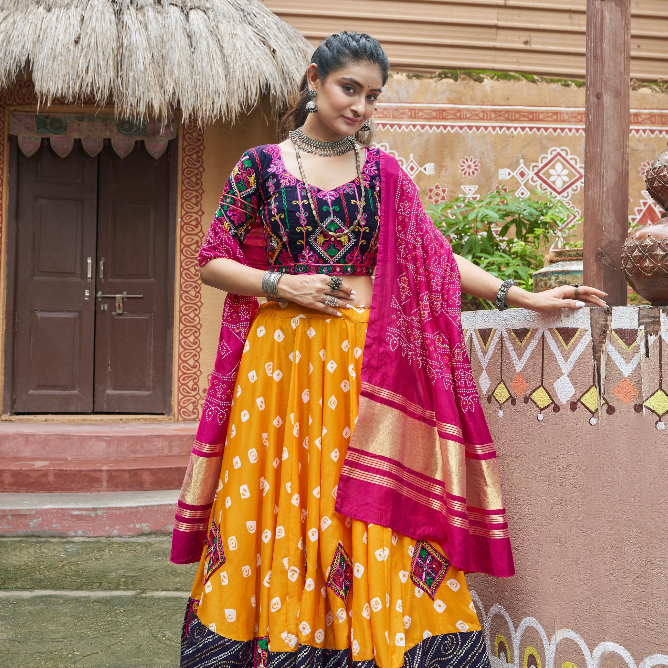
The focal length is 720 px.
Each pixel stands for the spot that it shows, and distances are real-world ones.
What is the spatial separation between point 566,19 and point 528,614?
581 centimetres

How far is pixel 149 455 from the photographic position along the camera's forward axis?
4.80 meters

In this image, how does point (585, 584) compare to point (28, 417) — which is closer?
point (585, 584)

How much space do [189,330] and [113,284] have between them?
2.39ft

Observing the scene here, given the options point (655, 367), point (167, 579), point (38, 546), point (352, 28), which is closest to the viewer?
point (655, 367)

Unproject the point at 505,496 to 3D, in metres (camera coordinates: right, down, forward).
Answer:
(0.46, 0.44, 1.94)

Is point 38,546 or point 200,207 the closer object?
point 38,546

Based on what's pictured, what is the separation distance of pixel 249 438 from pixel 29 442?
3.55m

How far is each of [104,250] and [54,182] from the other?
64 centimetres

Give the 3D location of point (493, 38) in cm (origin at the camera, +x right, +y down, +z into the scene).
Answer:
(138, -255, 621)

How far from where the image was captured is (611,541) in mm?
1666

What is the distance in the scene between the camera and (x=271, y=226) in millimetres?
1793

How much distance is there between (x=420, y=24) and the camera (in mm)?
6117

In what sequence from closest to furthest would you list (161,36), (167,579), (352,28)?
(167,579) < (161,36) < (352,28)

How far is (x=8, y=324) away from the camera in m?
5.54

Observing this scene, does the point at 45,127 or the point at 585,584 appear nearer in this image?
the point at 585,584

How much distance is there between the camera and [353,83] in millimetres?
1710

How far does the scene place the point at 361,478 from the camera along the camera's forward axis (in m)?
1.67

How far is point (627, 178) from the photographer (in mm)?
1957

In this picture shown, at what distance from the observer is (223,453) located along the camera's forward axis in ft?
6.24

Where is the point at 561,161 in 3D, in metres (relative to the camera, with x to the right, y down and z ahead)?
(1.94, -1.47, 6.12)

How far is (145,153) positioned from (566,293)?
15.4ft

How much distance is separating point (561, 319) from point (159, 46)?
3995mm
